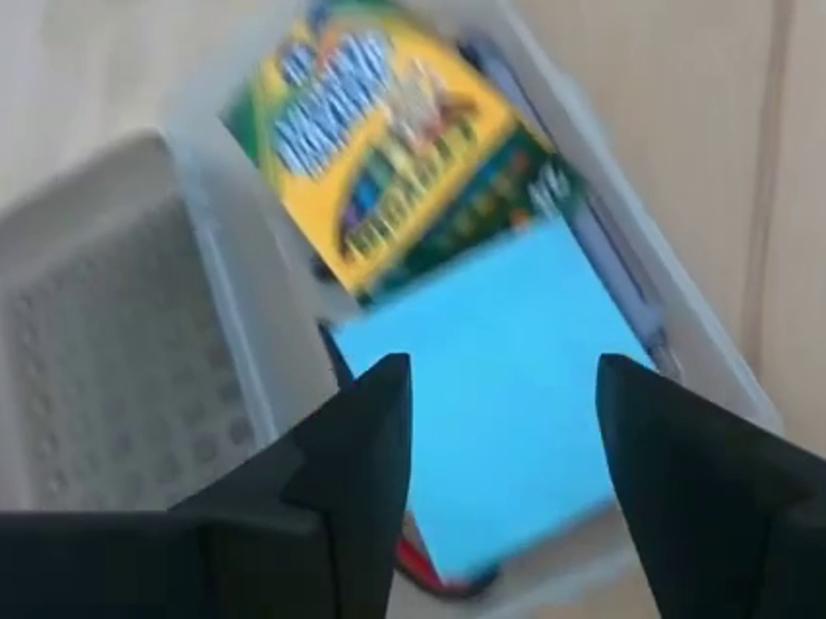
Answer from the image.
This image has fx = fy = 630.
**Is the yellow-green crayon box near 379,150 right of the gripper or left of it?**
Left!

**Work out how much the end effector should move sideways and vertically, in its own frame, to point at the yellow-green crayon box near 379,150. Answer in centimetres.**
The alignment correction needed for the yellow-green crayon box near 379,150 in the gripper's own frame is 3.2 centimetres to the left and 2.6 centimetres up.

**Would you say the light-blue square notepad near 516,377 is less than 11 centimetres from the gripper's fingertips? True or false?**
True.

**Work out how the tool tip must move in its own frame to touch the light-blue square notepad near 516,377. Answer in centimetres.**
Go 0.7 centimetres to the right, 2.7 centimetres down and 5.2 centimetres forward.

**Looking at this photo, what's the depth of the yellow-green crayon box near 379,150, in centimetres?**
It's about 18.8 centimetres away.

